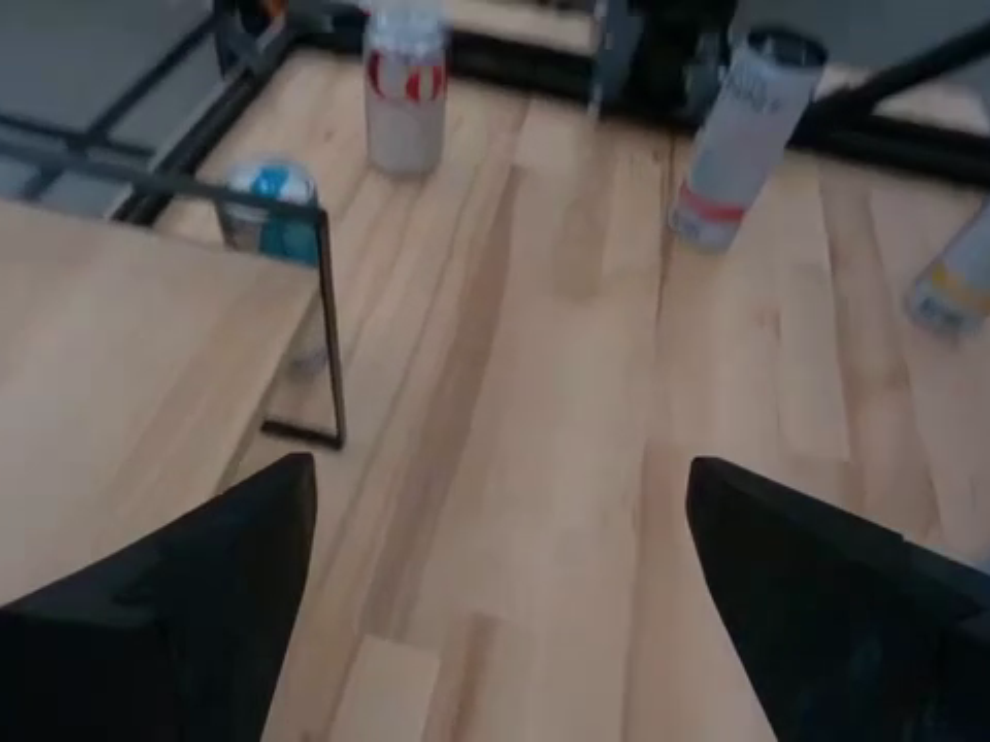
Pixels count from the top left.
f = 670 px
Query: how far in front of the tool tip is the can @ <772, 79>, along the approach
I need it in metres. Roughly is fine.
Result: about 0.37 metres
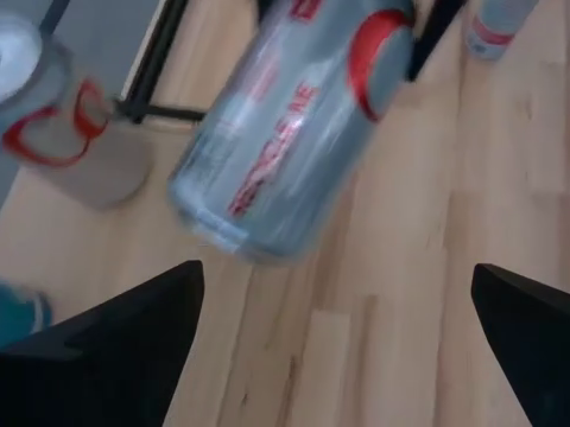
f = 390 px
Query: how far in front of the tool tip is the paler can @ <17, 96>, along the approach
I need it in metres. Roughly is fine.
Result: about 0.08 metres
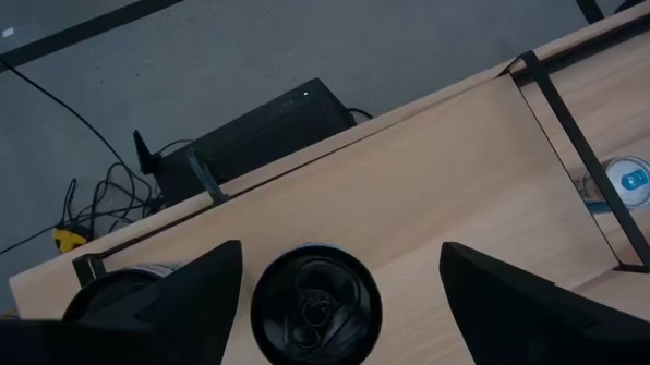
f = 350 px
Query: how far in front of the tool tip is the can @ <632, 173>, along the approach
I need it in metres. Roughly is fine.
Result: about 0.22 metres
